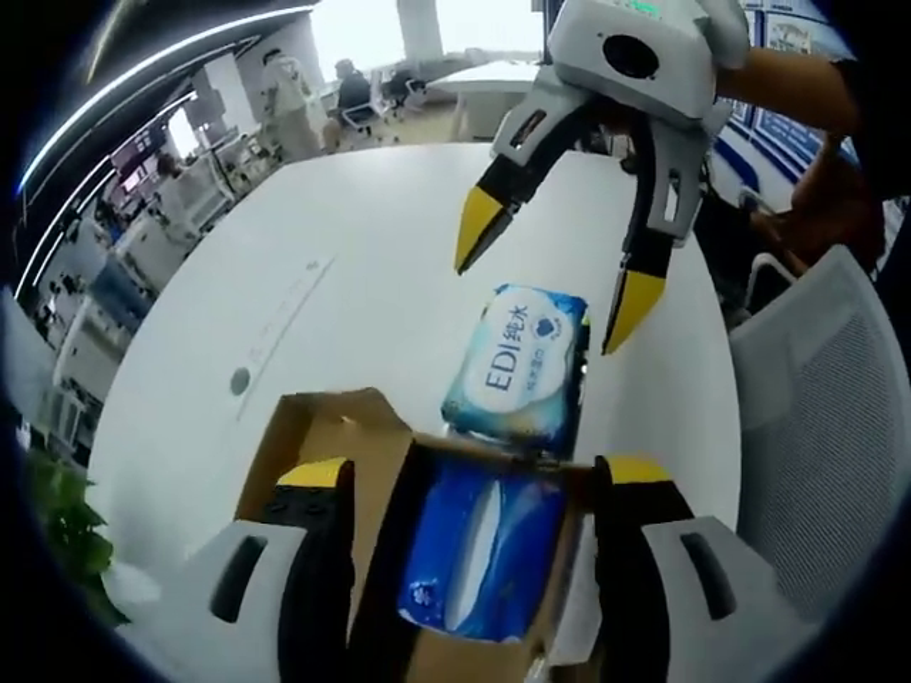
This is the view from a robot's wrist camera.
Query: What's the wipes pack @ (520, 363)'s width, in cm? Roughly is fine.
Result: Probably around 9 cm.
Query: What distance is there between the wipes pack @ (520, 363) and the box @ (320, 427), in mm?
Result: Estimated: 191 mm.
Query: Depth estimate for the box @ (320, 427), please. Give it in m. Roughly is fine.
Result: Maybe 0.25 m.
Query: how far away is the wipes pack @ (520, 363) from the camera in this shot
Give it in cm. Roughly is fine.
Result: 22 cm from the camera.
